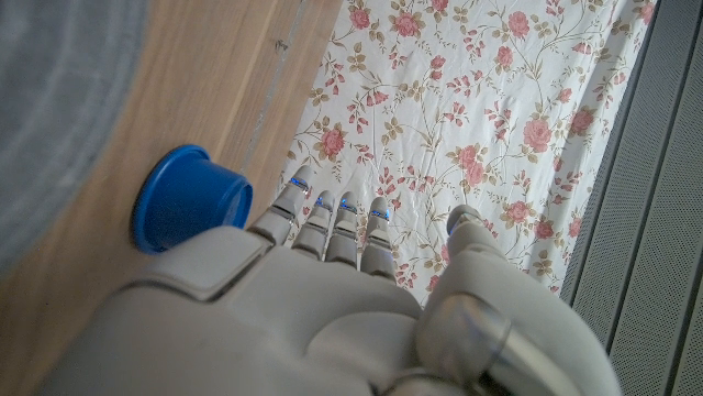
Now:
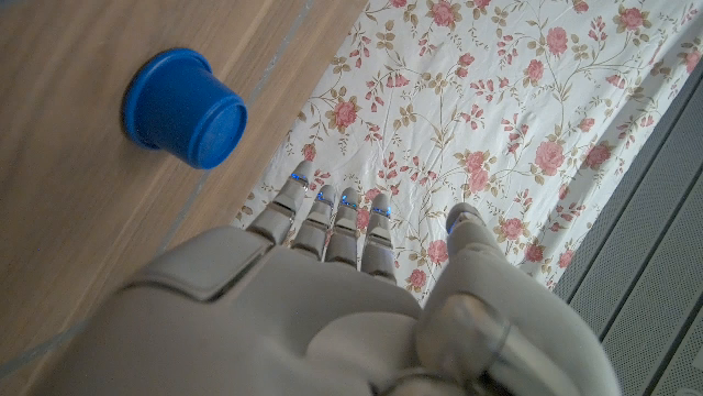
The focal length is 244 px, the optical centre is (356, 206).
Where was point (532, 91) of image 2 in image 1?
[506, 77]
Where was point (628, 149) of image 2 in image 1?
[609, 108]
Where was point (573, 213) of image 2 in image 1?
[572, 182]
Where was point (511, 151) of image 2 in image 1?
[499, 138]
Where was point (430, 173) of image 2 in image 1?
[427, 178]
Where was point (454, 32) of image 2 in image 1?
[420, 39]
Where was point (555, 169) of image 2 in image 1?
[545, 145]
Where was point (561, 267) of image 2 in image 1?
[573, 237]
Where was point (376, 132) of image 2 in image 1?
[366, 152]
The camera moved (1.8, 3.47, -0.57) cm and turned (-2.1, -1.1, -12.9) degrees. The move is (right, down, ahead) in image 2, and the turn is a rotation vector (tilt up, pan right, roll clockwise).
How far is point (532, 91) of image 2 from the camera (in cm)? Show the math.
Same point in image 1: (506, 77)
Lens distortion: small, but non-square pixels can throw off triangulation
Estimated depth ~ 64.3 cm
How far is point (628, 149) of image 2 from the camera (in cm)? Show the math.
Same point in image 1: (609, 108)
Lens distortion: small, but non-square pixels can throw off triangulation
Estimated depth ~ 67.7 cm
